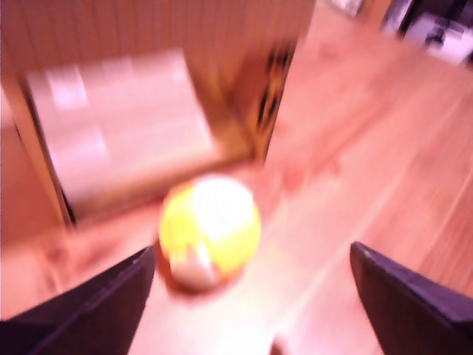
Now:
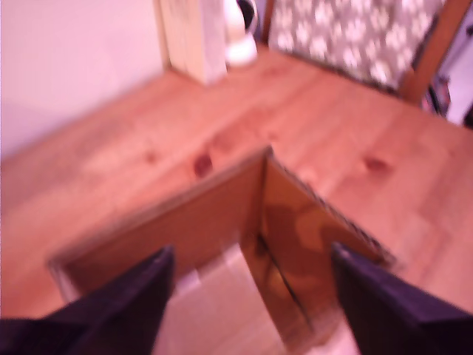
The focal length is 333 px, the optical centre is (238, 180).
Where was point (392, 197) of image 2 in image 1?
[350, 76]
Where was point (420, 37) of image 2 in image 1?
out of view
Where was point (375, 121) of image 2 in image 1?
[338, 28]
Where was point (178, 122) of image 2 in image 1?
out of view
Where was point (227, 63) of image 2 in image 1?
out of view
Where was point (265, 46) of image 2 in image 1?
out of view
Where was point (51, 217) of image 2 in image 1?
out of view
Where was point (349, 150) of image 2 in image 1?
[311, 41]
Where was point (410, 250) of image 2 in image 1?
[364, 113]
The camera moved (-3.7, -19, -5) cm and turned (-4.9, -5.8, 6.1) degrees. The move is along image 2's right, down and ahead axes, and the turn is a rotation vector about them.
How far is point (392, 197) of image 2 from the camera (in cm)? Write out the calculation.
In image 1: (350, 76)
Lens distortion: small
Without the rotation = (350, 76) rotated by (4.9, 5.8, -6.1) degrees = (379, 25)
Shift in y = 25 − 197 = -172 px
Pixels from centre = 25 − 180 = -155 px
Depth = (focal length × move down − pixels from centre × move ahead) / shift = (333 × (-19) − (-155) × (-5)) / (-172) = (-6327 − 775) / (-172) = -7102 / (-172) = 41.3 cm
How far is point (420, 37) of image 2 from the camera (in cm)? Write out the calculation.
In image 1: out of view, so can't triangulate
Estimated depth ≈ 51.1 cm
